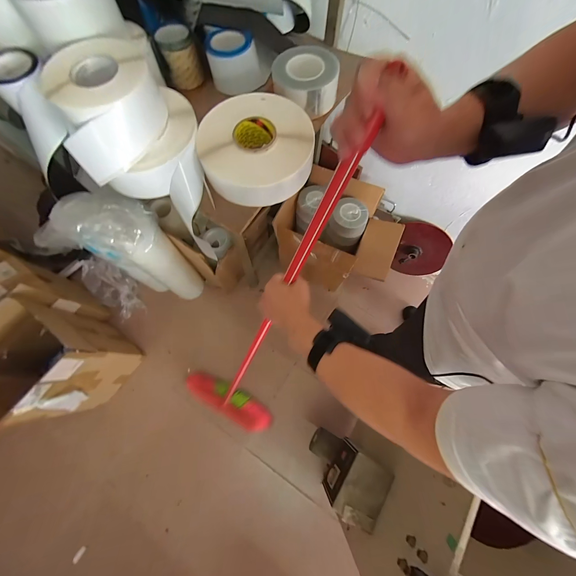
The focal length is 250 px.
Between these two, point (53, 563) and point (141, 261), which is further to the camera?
point (53, 563)

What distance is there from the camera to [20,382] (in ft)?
2.637

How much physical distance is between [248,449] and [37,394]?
74.5 centimetres

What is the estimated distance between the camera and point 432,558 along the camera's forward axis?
43.1 cm

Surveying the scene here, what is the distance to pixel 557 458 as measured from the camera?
0.154 meters

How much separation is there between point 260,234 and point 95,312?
78.5cm

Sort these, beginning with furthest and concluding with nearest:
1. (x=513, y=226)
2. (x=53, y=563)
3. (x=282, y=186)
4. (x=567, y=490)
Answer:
(x=53, y=563) > (x=282, y=186) > (x=513, y=226) > (x=567, y=490)

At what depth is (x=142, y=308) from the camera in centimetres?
119.0

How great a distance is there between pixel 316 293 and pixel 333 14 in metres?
0.933

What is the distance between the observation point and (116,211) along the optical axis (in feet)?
2.126

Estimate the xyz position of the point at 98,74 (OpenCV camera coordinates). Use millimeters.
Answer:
(-334, -376, 448)

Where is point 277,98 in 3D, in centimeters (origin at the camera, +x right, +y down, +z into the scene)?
(-2.2, -39.4, 52.7)

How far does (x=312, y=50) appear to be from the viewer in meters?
0.567

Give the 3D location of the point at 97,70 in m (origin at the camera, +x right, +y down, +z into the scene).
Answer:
(-0.334, -0.382, 0.446)

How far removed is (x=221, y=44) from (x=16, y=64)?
0.428 meters

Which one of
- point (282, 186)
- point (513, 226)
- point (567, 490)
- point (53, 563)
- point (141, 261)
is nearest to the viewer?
point (567, 490)

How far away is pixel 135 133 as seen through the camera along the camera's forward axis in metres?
0.449

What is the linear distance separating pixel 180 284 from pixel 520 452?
3.456ft

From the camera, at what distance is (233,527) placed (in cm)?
97.4

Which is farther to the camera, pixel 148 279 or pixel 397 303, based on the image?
pixel 397 303

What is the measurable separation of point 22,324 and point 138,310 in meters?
0.379

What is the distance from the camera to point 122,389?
111.9 centimetres

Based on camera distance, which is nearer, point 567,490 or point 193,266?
point 567,490
